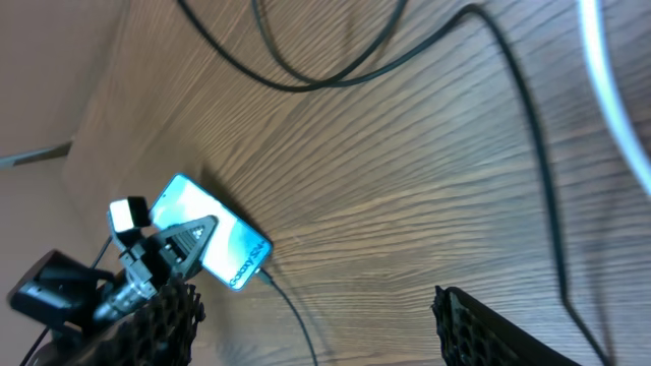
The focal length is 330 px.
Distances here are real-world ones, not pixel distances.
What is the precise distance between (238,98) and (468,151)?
0.834 ft

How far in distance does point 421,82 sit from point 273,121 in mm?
166

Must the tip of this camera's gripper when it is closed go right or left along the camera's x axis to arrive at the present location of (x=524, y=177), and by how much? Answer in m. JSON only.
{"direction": "right", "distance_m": 0.137}

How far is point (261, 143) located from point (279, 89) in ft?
0.23

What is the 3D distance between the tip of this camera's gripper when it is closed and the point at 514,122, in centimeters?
18.9

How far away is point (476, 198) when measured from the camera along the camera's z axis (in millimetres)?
246

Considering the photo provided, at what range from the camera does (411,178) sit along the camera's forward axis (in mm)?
273

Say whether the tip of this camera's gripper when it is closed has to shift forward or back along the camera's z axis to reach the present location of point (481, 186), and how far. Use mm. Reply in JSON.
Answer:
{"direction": "forward", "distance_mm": 146}

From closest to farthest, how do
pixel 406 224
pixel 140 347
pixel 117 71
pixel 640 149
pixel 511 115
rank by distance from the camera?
pixel 140 347
pixel 640 149
pixel 511 115
pixel 406 224
pixel 117 71

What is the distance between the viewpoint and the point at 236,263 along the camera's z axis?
1.355 feet

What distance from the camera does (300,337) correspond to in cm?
44.8

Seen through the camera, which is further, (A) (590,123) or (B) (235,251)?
(B) (235,251)

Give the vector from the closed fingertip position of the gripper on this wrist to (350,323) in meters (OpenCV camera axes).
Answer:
(0.032, 0.128, 0.282)

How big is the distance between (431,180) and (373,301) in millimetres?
153

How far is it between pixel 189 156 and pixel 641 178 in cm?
47.7

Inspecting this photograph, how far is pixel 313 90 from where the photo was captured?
307 mm

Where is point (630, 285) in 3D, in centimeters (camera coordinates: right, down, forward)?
(19.1, 6.5, 20.4)

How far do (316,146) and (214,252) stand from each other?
0.20 metres

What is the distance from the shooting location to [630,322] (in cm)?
21.0

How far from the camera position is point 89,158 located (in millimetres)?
765

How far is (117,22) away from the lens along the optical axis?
49.4 centimetres

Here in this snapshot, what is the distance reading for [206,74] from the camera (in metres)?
0.40

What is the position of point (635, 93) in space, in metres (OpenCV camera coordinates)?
(0.168, -0.048, 0.176)

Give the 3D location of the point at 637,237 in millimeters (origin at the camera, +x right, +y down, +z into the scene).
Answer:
(187, 33, 194)

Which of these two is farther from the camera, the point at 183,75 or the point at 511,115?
the point at 183,75

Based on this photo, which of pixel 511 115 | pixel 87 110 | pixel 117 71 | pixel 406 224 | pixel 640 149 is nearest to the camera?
pixel 640 149

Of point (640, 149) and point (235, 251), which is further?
point (235, 251)
